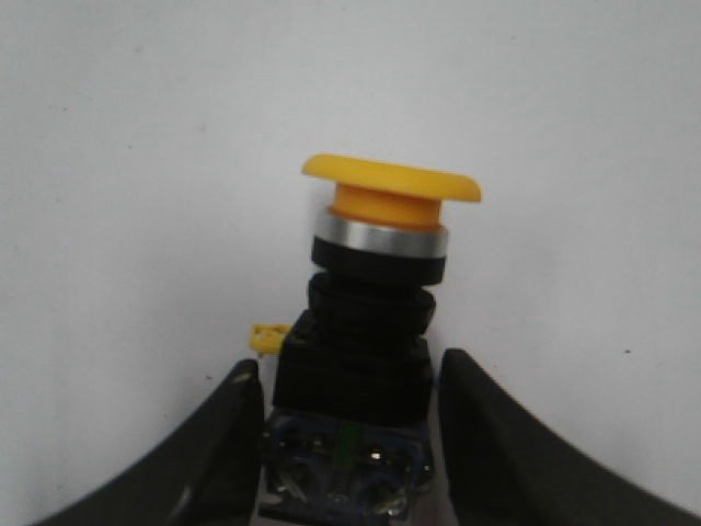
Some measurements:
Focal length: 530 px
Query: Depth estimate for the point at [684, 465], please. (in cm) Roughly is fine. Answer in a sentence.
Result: The distance from the camera to the point at [684, 465] is 14 cm.
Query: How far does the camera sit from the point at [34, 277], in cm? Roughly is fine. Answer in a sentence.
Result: The estimated depth of the point at [34, 277] from the camera is 13 cm.
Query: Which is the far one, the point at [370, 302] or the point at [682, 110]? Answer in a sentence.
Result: Measured from the camera, the farther of the point at [370, 302] and the point at [682, 110] is the point at [682, 110].
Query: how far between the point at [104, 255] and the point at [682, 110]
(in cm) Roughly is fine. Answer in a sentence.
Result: The direct distance between the point at [104, 255] and the point at [682, 110] works out to 15 cm.
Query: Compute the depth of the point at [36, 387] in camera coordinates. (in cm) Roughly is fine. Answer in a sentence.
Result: The depth at the point at [36, 387] is 13 cm.
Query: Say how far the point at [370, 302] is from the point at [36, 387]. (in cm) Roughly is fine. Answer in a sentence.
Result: Measured in 3D, the distance from the point at [370, 302] to the point at [36, 387] is 9 cm.
